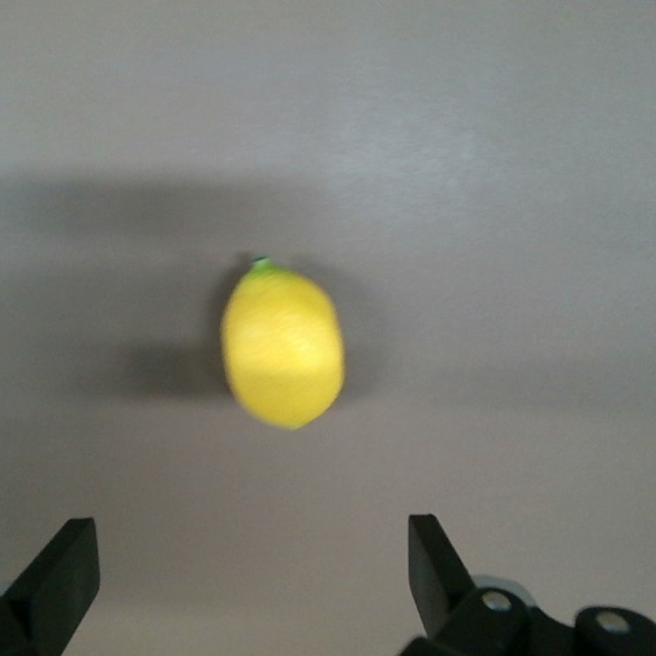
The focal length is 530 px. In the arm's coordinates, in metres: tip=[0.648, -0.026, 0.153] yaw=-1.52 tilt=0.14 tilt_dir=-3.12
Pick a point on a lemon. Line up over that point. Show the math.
Lemon: at (282, 345)
Spot straight below the gripper: (266, 393)
Error right in the image ≈ 0.008 m
Error up in the image ≈ 0.027 m
Image right, in the arm's axes = (cos(yaw), sin(yaw)) = (cos(-1.52), sin(-1.52)) = (0.051, -0.999)
Image up, in the arm's axes = (-sin(yaw), cos(yaw)) = (0.999, 0.051)
Move = error right × image right + error up × image up = 0.008 × (0.051, -0.999) + 0.027 × (0.999, 0.051) = (0.027, -0.007) m
Goal = tip + move = (0.648, -0.026) + (0.027, -0.007) = (0.675, -0.033) m
Length of the move = √(0.027² + (-0.007)²) = 0.028 m
Lined up already (within 0.02 m)? 0.028 ≥ 0.02, so no
